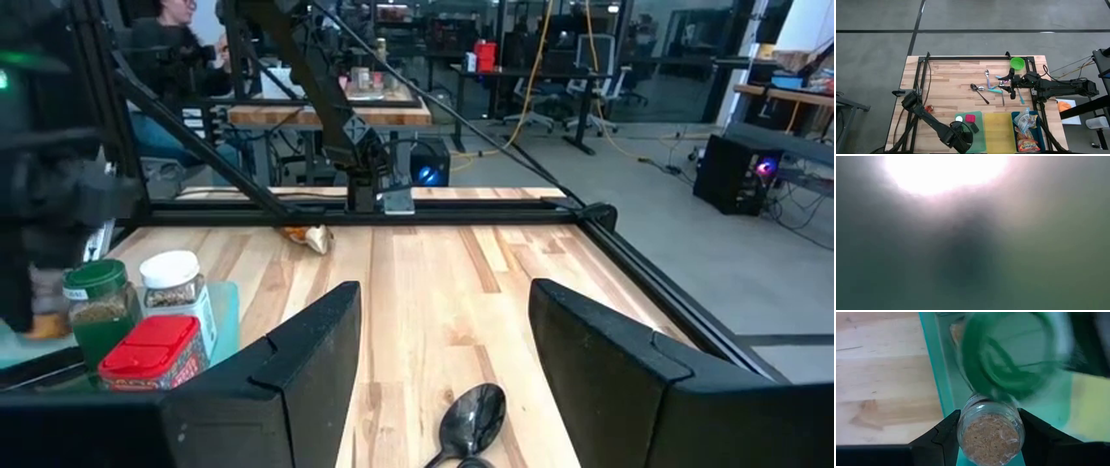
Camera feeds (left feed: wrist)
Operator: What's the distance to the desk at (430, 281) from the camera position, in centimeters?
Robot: 56.8 cm.
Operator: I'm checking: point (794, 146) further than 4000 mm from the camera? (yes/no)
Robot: No.
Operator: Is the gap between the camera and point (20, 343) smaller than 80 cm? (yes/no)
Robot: Yes.
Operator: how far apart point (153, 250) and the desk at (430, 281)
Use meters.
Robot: 0.408 m.
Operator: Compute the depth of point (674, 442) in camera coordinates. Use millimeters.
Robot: 57 mm.
